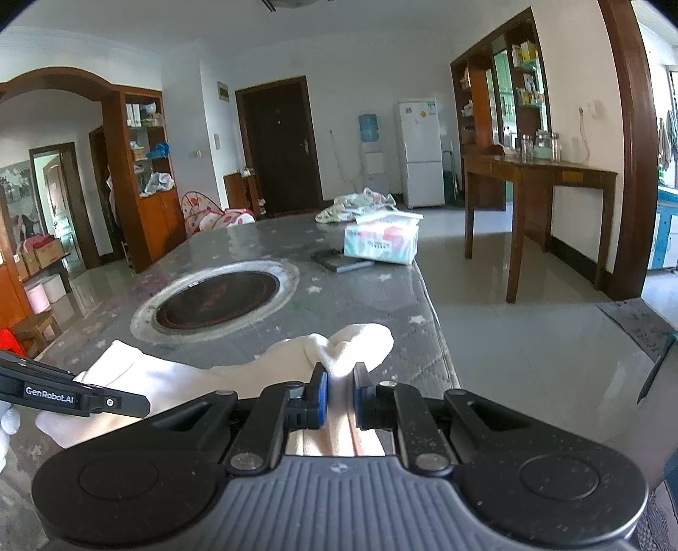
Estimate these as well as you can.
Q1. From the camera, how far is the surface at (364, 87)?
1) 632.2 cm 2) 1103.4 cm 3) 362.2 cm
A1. 3

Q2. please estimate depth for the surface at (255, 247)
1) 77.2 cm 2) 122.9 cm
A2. 1

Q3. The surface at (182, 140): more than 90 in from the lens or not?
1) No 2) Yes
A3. 2

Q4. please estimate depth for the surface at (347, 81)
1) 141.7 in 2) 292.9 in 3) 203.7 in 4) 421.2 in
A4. 1

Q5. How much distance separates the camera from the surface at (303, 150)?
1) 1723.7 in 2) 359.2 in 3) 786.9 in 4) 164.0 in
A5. 4

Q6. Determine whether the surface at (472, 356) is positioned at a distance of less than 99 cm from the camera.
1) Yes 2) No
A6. 2

